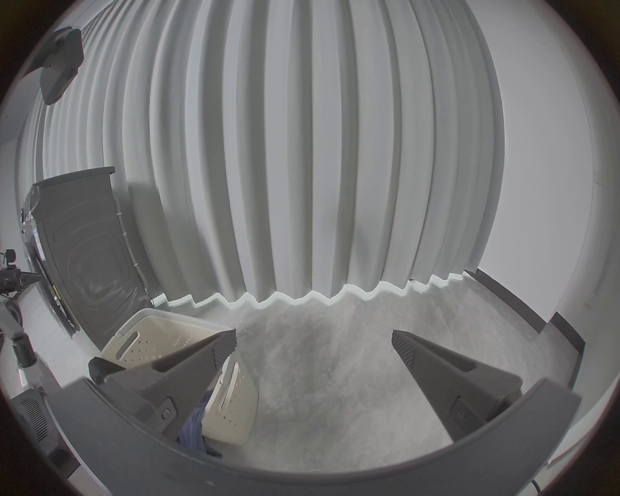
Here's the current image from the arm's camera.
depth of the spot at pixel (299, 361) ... 0.613 meters
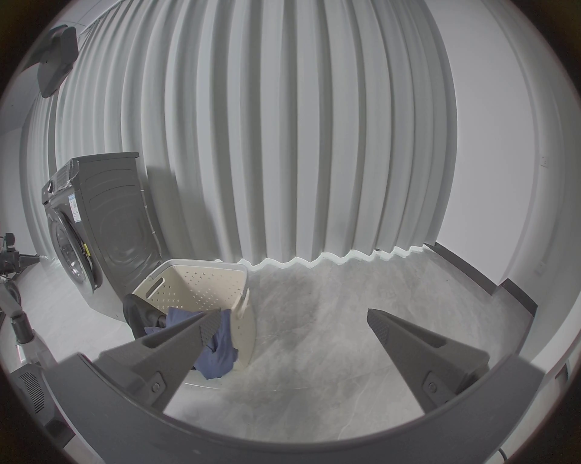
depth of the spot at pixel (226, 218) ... 0.944 meters
